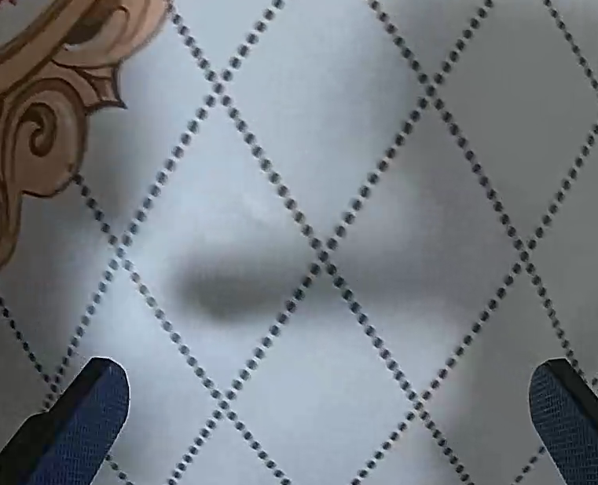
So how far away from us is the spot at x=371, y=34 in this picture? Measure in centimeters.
17.4 cm or so.
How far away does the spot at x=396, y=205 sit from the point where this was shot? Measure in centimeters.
I'd estimate 18.3 cm.
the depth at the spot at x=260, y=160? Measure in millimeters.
183 mm, roughly.
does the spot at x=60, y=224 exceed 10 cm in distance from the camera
yes
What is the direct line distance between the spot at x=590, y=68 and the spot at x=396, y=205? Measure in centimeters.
roughly 10.8 cm
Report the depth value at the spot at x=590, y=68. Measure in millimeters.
I'd say 172 mm.
